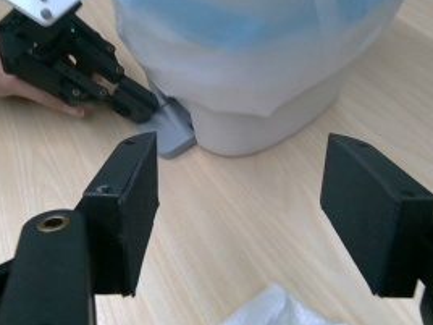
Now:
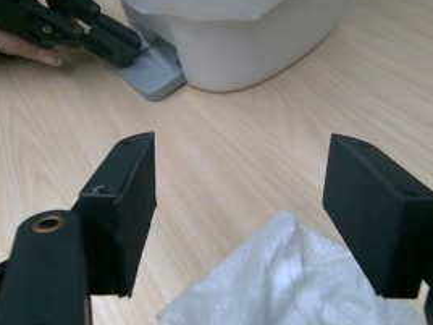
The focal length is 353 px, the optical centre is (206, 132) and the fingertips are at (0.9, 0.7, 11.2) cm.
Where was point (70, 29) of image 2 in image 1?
[95, 91]
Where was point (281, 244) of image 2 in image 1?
[272, 320]
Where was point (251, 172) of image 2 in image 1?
[249, 239]
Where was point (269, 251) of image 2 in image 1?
[261, 324]
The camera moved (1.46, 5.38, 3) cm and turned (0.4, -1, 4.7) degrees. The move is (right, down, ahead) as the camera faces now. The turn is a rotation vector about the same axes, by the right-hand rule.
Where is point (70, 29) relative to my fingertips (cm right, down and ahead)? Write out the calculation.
In image 1: (95, 91)
Lens distortion: small
With the camera's turn undone = (95, 91) rotated by (-0.4, 1, -4.7) degrees = (99, 103)
Shift in y = 103 - 29 = 74 px
Pixels from centre = 103 - 132 = -29 px
Depth = (focal length * move down - pixels from centre * move ahead) / shift = (353 * 5.38 - (-29) * 3) / 74 = (1899.14 - (-87)) / 74 = 1986.14 / 74 = 26.8 cm
Right of the camera = (x - centre x) * depth / focal length = (70 - 206) * 26.8 / 353 = -10.3 cm
Down from the camera = (y - centre y) * depth / focal length = (29 - 132) * 26.8 / 353 = -7.8 cm
Offset = (right, down, depth) - fingertips = (-10.3, -7.8, 26.8) - (0.9, 0.7, 11.2) = (-11.2, -8.5, 15.6) cm
Between the fingers? no
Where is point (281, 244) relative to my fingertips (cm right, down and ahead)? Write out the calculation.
In image 1: (272, 320)
Lens distortion: small
With the camera's turn undone = (272, 320) rotated by (-0.4, 1, -4.7) degrees = (294, 318)
Shift in y = 318 - 244 = 74 px
Pixels from centre = 318 - 132 = 186 px
Depth = (focal length * move down - pixels from centre * move ahead) / shift = (353 * 5.38 - 186 * 3) / 74 = (1899.14 - 558) / 74 = 1341.14 / 74 = 18.1 cm
Right of the camera = (x - centre x) * depth / focal length = (281 - 206) * 18.1 / 353 = 3.8 cm
Down from the camera = (y - centre y) * depth / focal length = (244 - 132) * 18.1 / 353 = 5.7 cm
Offset = (right, down, depth) - fingertips = (3.8, 5.7, 18.1) - (0.9, 0.7, 11.2) = (2.9, 5.0, 6.9) cm
Between the fingers? no
